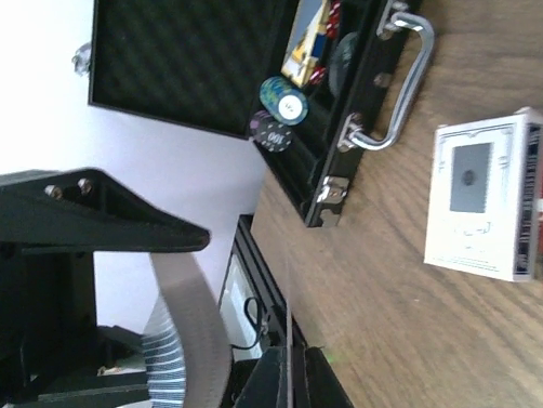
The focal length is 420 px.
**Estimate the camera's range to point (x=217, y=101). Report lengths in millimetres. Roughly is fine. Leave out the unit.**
553

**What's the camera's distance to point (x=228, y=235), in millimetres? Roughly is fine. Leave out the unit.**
723

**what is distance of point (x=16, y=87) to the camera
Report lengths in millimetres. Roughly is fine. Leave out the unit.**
525

